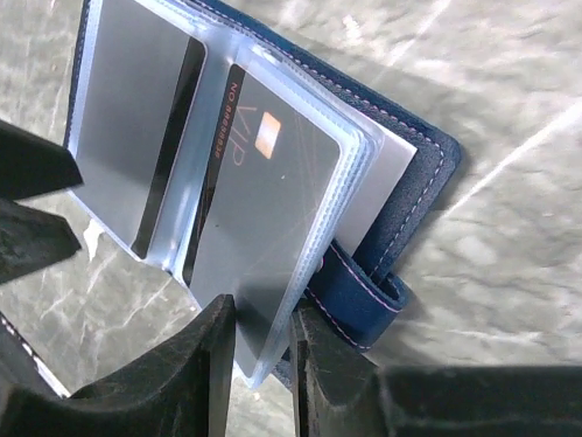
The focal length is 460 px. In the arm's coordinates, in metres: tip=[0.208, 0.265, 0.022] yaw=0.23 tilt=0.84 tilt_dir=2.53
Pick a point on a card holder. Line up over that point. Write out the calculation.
Card holder: at (356, 290)
Spot straight below the gripper: (271, 301)
Offset right in the image ≈ 0.030 m
Offset up in the image ≈ 0.011 m
Image right, in the arm's axes = (cos(yaw), sin(yaw)) = (cos(0.23), sin(0.23)) = (0.974, 0.228)
Image up, in the arm's axes = (-sin(yaw), cos(yaw)) = (-0.228, 0.974)
Move = offset right × image right + offset up × image up = 0.030 × (0.974, 0.228) + 0.011 × (-0.228, 0.974) = (0.027, 0.018) m
New position = tip + move = (0.208, 0.265) + (0.027, 0.018) = (0.235, 0.283) m
Distance to move = √(0.027² + 0.018²) = 0.032 m
Lined up already (within 0.02 m)? 0.032 ≥ 0.02, so no
